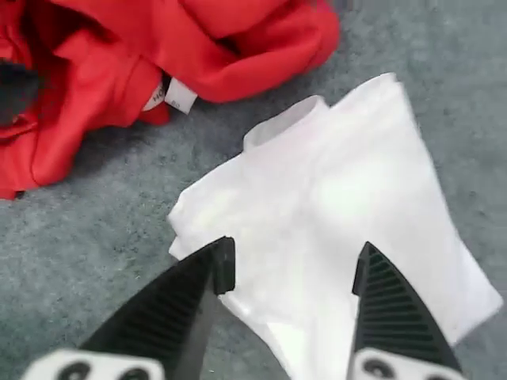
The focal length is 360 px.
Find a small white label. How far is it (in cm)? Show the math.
Pixel: (180, 96)
Edges: (168, 89), (192, 103)
Size in the image = √((192 − 168)² + (103 − 89)²) = 28 px
Physical size ≈ 1.4 cm
Depth = focal length × physical size ÷ size in the image = 360 × 1.4 ÷ 28 = 18.0 cm
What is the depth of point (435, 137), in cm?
21.8
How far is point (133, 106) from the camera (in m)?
0.173
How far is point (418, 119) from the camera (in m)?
0.215
